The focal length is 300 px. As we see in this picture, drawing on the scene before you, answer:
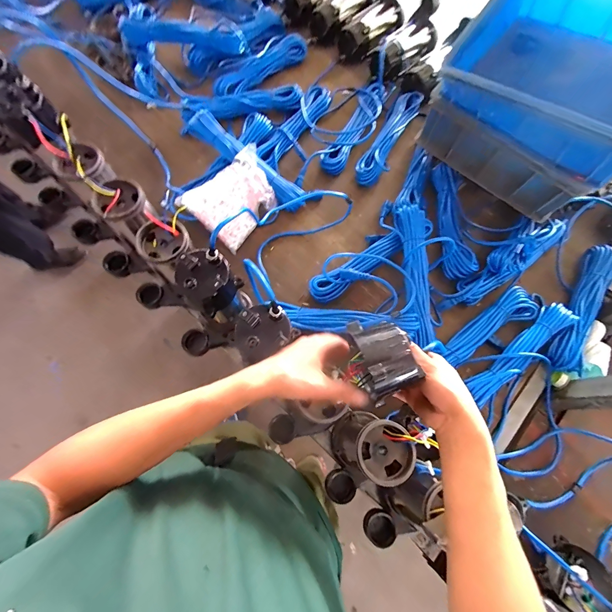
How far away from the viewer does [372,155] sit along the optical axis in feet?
2.706

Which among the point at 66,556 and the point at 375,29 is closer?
the point at 66,556

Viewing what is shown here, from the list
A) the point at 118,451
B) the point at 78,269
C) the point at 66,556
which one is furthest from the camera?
the point at 78,269

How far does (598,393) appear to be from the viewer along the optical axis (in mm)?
586

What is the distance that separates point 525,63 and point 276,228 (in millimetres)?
739

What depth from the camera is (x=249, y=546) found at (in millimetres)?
304

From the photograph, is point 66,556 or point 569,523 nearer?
point 66,556

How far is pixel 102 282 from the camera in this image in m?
1.575

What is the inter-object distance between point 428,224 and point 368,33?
2.354 ft

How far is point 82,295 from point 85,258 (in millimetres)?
204

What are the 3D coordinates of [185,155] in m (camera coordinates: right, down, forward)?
(-0.354, -0.444, 0.877)

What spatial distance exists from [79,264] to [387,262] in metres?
1.611

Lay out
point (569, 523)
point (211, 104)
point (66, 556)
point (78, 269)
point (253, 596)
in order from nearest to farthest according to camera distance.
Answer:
point (66, 556), point (253, 596), point (569, 523), point (211, 104), point (78, 269)

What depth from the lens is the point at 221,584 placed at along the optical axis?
0.851 feet

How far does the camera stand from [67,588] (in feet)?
0.682

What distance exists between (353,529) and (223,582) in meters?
1.327

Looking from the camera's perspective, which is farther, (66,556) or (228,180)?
(228,180)

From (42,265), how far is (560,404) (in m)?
2.142

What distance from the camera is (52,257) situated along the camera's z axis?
57.85 inches

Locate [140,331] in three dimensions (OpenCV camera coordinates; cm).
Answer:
(-80.5, 12.6, 145.5)

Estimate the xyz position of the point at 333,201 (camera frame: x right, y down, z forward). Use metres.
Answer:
(0.074, -0.283, 0.808)

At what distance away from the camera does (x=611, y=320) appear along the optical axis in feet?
2.334

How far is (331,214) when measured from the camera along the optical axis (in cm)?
81.2
